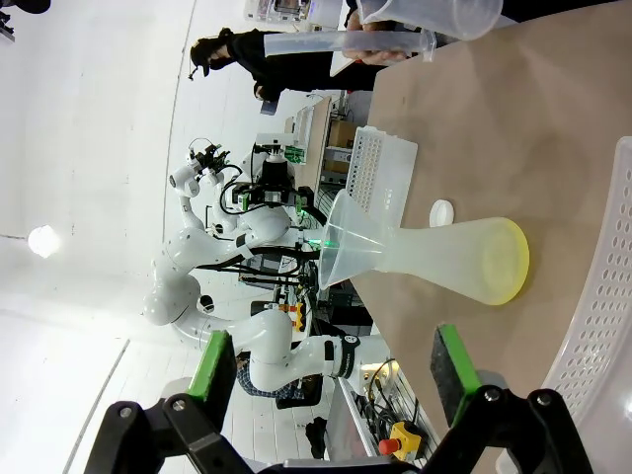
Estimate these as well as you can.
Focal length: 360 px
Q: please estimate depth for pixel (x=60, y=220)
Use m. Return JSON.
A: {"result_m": 4.37}
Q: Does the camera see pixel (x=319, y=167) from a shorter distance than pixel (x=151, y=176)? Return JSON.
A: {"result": true}
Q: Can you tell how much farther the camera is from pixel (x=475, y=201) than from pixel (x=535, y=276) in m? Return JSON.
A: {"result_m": 0.13}
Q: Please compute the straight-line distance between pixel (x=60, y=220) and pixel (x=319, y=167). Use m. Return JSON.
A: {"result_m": 4.65}
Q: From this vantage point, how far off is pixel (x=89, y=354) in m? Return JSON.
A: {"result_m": 3.15}
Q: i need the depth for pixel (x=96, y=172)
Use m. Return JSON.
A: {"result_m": 4.31}
